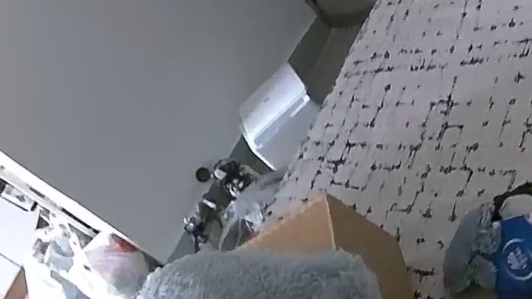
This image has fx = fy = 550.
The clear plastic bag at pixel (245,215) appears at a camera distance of 1.30 m.
